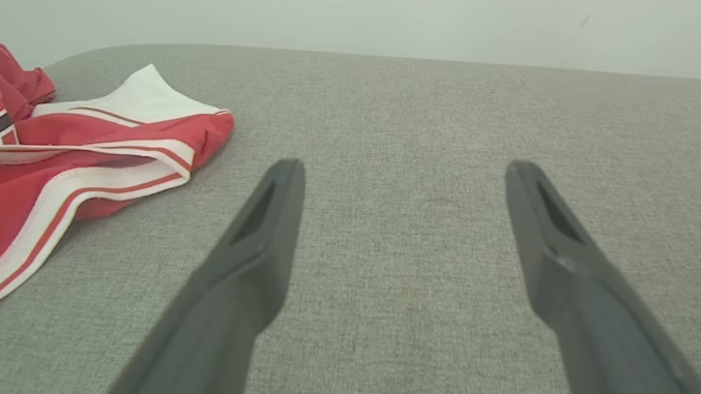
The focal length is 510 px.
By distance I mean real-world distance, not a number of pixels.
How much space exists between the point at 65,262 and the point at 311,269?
0.12 m

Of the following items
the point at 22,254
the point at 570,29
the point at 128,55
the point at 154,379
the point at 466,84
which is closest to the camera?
the point at 154,379

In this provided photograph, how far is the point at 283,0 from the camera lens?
24.85 inches

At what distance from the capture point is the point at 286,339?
22.1cm

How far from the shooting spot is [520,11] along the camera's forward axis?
609 millimetres

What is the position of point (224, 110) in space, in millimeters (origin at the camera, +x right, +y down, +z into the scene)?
(-86, -60, 343)

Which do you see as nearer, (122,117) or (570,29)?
(122,117)

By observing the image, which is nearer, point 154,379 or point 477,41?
point 154,379

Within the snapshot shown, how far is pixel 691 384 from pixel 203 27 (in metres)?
0.70

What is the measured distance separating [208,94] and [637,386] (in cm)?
37.6

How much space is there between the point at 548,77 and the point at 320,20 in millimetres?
324

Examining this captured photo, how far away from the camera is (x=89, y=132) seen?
0.29m

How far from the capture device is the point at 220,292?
7.5 cm

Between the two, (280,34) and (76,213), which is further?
(280,34)

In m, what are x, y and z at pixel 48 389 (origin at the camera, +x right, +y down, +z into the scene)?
(-0.121, 0.077, 0.210)

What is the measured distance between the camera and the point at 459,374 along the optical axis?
208mm

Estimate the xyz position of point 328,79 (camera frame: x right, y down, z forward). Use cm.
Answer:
(-1.8, -10.0, 41.6)

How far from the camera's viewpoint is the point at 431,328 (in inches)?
8.80

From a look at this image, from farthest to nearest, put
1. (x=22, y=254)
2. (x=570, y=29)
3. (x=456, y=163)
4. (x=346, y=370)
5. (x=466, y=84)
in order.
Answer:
(x=570, y=29) > (x=466, y=84) > (x=456, y=163) > (x=22, y=254) > (x=346, y=370)

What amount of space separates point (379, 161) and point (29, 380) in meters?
0.20

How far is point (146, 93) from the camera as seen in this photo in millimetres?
369

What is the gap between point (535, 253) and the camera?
0.09 metres

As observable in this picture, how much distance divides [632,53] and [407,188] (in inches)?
20.19
